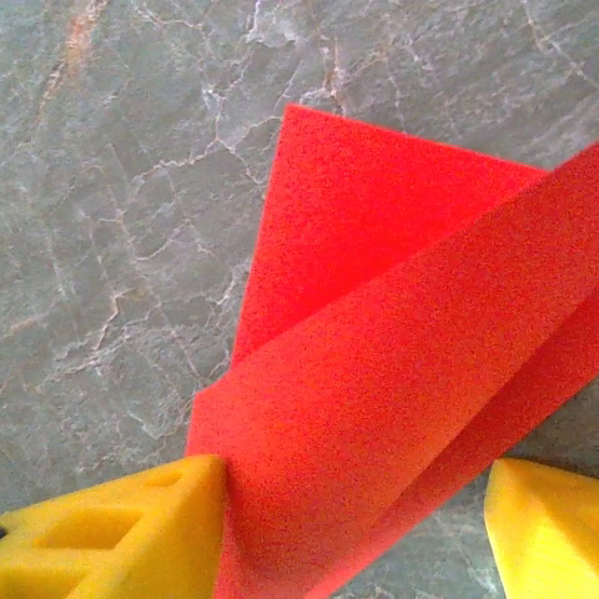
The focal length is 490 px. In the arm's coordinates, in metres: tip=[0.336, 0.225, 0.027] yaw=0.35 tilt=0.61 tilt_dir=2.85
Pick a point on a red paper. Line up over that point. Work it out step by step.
Red paper: at (442, 290)
Where the gripper would land: (361, 478)
Gap right in the picture ≈ 0.018 m
Gap up in the picture ≈ 0.038 m
Picture right, in the arm's axes = (cos(yaw), sin(yaw)) = (cos(0.35), sin(0.35)) = (0.939, 0.343)
Picture up, in the arm's axes = (-sin(yaw), cos(yaw)) = (-0.343, 0.939)
Move = gap right × picture right + gap up × picture up = 0.018 × (0.939, 0.343) + 0.038 × (-0.343, 0.939) = (0.004, 0.042) m
New position = tip + move = (0.336, 0.225) + (0.004, 0.042) = (0.340, 0.267) m
Length of the move = √(0.004² + 0.042²) = 0.042 m
Lined up to begin with (within 0.02 m)? 0.042 ≥ 0.02, so no
